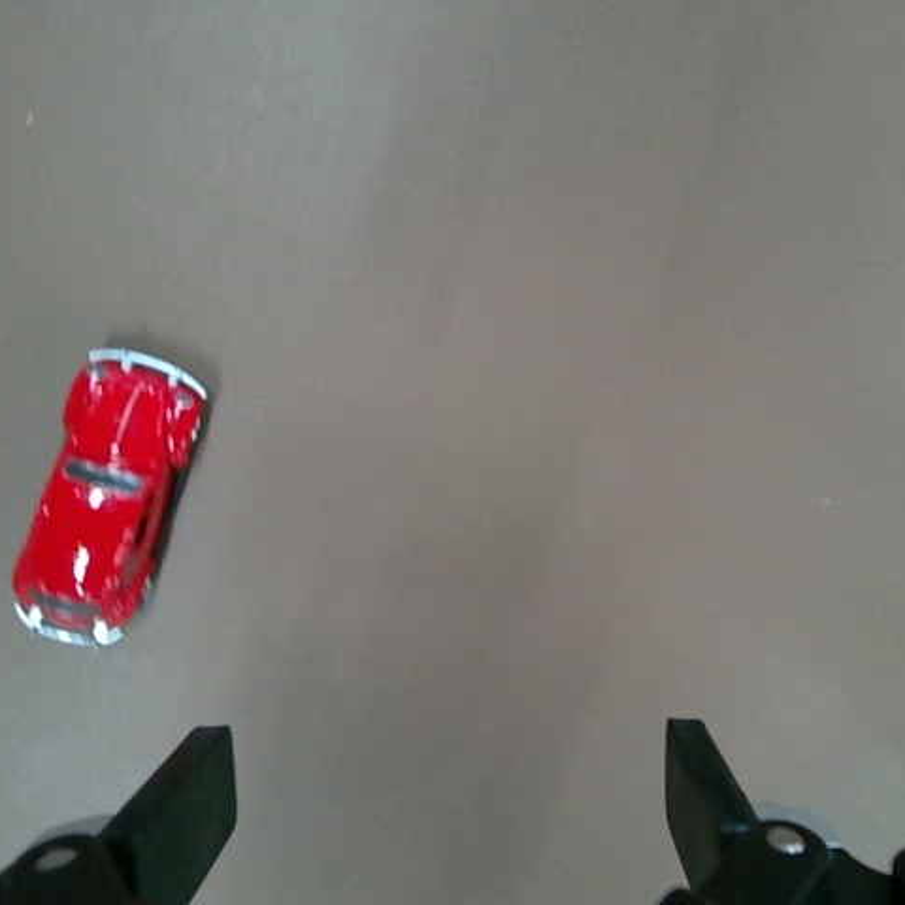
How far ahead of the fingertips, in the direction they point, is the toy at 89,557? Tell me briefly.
4.2in along the approach axis.

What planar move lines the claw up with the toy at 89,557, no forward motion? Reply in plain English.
Needs 5.6in to the left and 0.7in up to point at the toy at 89,557.

